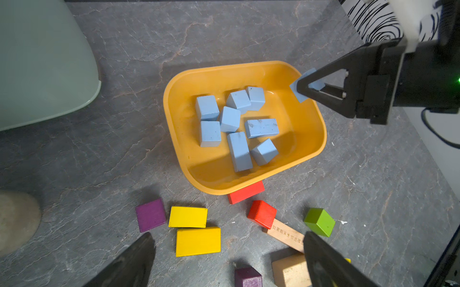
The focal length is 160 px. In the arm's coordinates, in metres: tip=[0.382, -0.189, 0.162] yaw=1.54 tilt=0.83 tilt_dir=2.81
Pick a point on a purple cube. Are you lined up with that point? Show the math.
Purple cube: pixel (151, 215)
Spot straight below the gripper: (196, 215)
Offset right in the image ≈ -0.057 m
Offset up in the image ≈ 0.002 m
Image right, in the arm's axes = (cos(yaw), sin(yaw)) = (cos(1.54), sin(1.54)) = (0.031, 1.000)
Image up, in the arm's axes = (-sin(yaw), cos(yaw)) = (-1.000, 0.031)
Move = offset right * image right + offset up * image up = -0.057 * (0.031, 1.000) + 0.002 * (-1.000, 0.031) = (-0.004, -0.057) m
New position = tip + move = (0.382, -0.189) + (-0.004, -0.057) = (0.378, -0.246) m
Length of the move = sqrt((-0.004)^2 + (-0.057)^2) = 0.057 m
Lined up (within 0.02 m)? 0.057 >= 0.02, so no
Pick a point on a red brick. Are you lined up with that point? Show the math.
Red brick: pixel (245, 194)
Spot straight below the gripper: (196, 215)
Offset right in the image ≈ 0.073 m
Offset up in the image ≈ 0.026 m
Image right, in the arm's axes = (cos(yaw), sin(yaw)) = (cos(1.54), sin(1.54)) = (0.031, 1.000)
Image up, in the arm's axes = (-sin(yaw), cos(yaw)) = (-1.000, 0.031)
Move = offset right * image right + offset up * image up = 0.073 * (0.031, 1.000) + 0.026 * (-1.000, 0.031) = (-0.024, 0.074) m
New position = tip + move = (0.382, -0.189) + (-0.024, 0.074) = (0.358, -0.115) m
Length of the move = sqrt((-0.024)^2 + 0.074^2) = 0.078 m
Lined up (within 0.02 m)? 0.078 >= 0.02, so no
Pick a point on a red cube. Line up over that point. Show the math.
Red cube: pixel (261, 213)
Spot straight below the gripper: (196, 215)
Offset right in the image ≈ 0.091 m
Offset up in the image ≈ 0.001 m
Image right, in the arm's axes = (cos(yaw), sin(yaw)) = (cos(1.54), sin(1.54)) = (0.031, 1.000)
Image up, in the arm's axes = (-sin(yaw), cos(yaw)) = (-1.000, 0.031)
Move = offset right * image right + offset up * image up = 0.091 * (0.031, 1.000) + 0.001 * (-1.000, 0.031) = (0.002, 0.091) m
New position = tip + move = (0.382, -0.189) + (0.002, 0.091) = (0.384, -0.098) m
Length of the move = sqrt(0.002^2 + 0.091^2) = 0.091 m
Lined up before moving (within 0.02 m)? 0.091 >= 0.02, so no
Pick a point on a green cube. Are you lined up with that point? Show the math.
Green cube: pixel (319, 223)
Spot straight below the gripper: (196, 215)
Offset right in the image ≈ 0.195 m
Offset up in the image ≈ -0.015 m
Image right, in the arm's axes = (cos(yaw), sin(yaw)) = (cos(1.54), sin(1.54)) = (0.031, 1.000)
Image up, in the arm's axes = (-sin(yaw), cos(yaw)) = (-1.000, 0.031)
Move = offset right * image right + offset up * image up = 0.195 * (0.031, 1.000) + (-0.015) * (-1.000, 0.031) = (0.021, 0.195) m
New position = tip + move = (0.382, -0.189) + (0.021, 0.195) = (0.403, 0.006) m
Length of the move = sqrt(0.021^2 + 0.195^2) = 0.196 m
Lined up (within 0.02 m)? 0.196 >= 0.02, so no
